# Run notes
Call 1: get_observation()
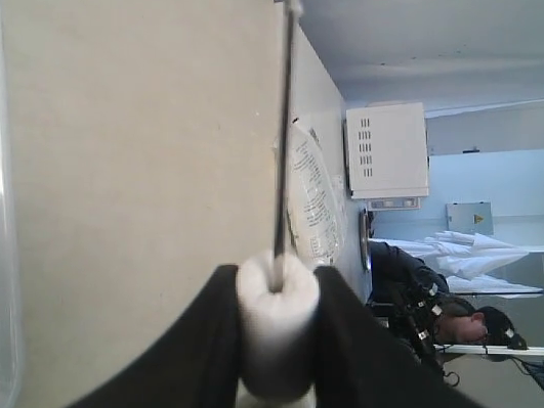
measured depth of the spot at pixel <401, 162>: 5 ft.
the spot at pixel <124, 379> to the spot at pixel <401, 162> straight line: 5 ft.
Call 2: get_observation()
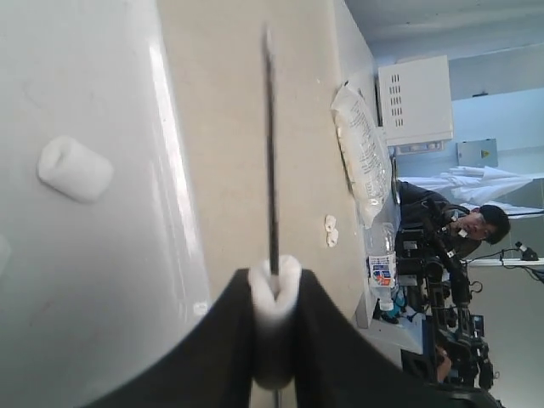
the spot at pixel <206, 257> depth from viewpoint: 1 ft.
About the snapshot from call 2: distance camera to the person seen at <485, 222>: 5 ft.
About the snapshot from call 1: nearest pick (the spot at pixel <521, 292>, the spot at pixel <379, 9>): The spot at pixel <379, 9>.
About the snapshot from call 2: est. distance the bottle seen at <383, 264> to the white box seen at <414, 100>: 3 ft.
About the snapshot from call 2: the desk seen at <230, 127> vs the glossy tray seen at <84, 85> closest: The glossy tray.
